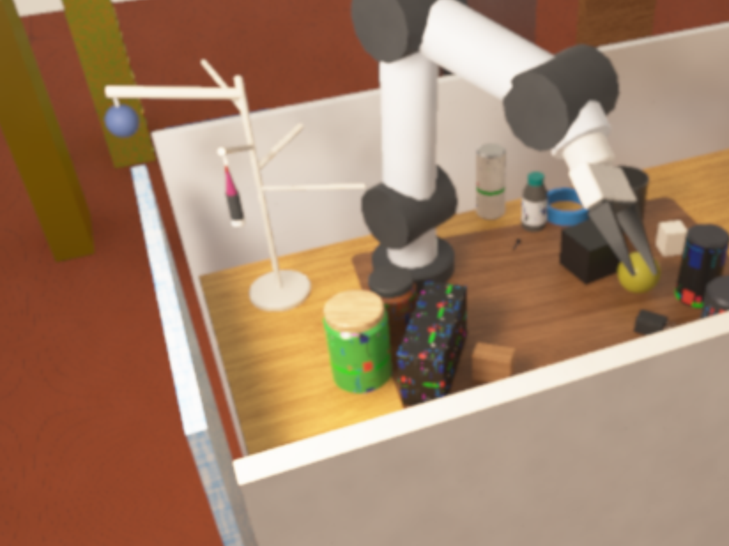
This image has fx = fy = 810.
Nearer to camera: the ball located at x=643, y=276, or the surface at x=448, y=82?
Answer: ball located at x=643, y=276
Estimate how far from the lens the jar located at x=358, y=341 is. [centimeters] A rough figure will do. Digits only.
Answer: 109
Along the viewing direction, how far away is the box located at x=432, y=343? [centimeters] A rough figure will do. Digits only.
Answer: 109
